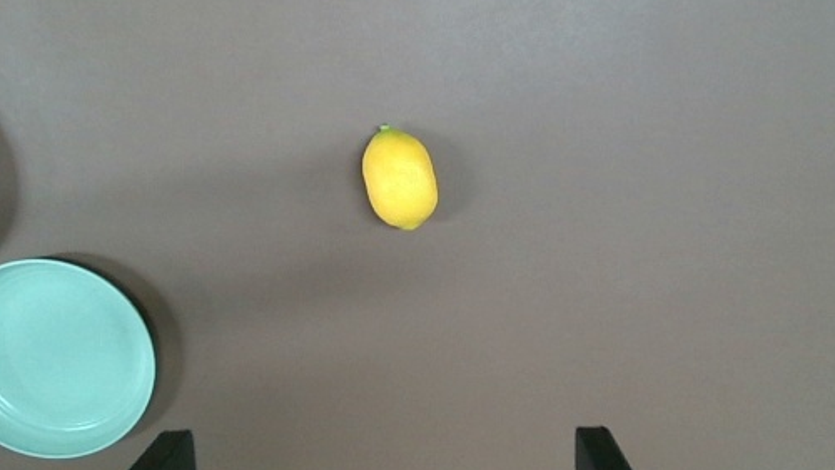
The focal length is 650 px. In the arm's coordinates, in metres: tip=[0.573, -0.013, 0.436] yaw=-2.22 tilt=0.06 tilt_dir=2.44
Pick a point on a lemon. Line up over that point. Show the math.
Lemon: pixel (398, 166)
Spot straight below the gripper: (413, 190)
Error right in the image ~ -0.012 m
Error up in the image ~ 0.020 m
Image right, in the arm's axes = (cos(yaw), sin(yaw)) = (cos(-2.22), sin(-2.22)) = (-0.605, -0.797)
Image up, in the arm's axes = (-sin(yaw), cos(yaw)) = (0.797, -0.605)
Move = error right * image right + error up * image up = -0.012 * (-0.605, -0.797) + 0.020 * (0.797, -0.605) = (0.023, -0.003) m
New position = tip + move = (0.573, -0.013) + (0.023, -0.003) = (0.596, -0.016) m
Distance to move = sqrt(0.023**2 + (-0.003)**2) = 0.023 m
Lined up to begin with (within 0.02 m)? 0.023 >= 0.02, so no
